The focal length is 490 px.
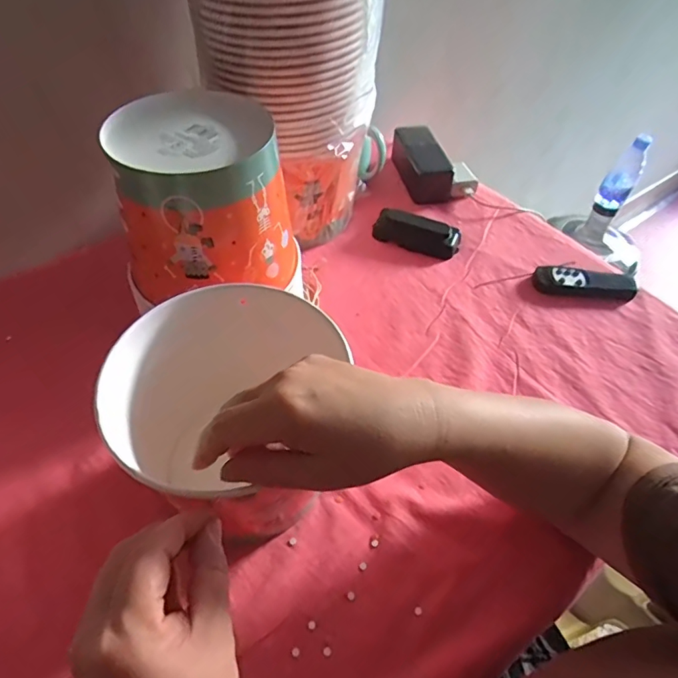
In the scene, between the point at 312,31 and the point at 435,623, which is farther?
the point at 312,31

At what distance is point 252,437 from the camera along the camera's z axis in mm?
252

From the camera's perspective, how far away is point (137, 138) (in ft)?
1.25

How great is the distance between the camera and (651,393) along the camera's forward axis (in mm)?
493

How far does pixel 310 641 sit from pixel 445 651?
0.09 m

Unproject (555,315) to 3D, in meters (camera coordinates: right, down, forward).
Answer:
(0.244, -0.027, 0.557)

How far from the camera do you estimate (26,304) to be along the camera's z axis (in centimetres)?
50.8

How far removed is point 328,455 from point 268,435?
32 millimetres

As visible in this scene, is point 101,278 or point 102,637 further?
point 101,278

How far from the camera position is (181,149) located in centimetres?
37.8

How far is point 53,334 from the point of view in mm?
488

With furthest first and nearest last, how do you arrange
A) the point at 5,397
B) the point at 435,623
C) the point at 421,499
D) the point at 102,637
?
the point at 5,397
the point at 421,499
the point at 435,623
the point at 102,637

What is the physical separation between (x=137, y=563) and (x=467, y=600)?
9.55 inches

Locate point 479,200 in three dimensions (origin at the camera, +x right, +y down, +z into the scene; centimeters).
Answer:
(19.7, -19.5, 69.0)

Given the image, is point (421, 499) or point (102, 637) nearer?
point (102, 637)

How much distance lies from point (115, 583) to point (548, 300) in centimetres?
51.6

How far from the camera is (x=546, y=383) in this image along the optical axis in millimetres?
498

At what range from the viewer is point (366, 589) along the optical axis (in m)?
0.36

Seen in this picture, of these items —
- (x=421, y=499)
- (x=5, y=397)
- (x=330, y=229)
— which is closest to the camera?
(x=421, y=499)

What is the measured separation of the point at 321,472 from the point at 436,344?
0.30 metres

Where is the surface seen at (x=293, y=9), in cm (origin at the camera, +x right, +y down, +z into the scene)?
(-3.8, -27.2, 40.6)

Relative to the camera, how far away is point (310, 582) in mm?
365

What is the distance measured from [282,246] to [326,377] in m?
0.20
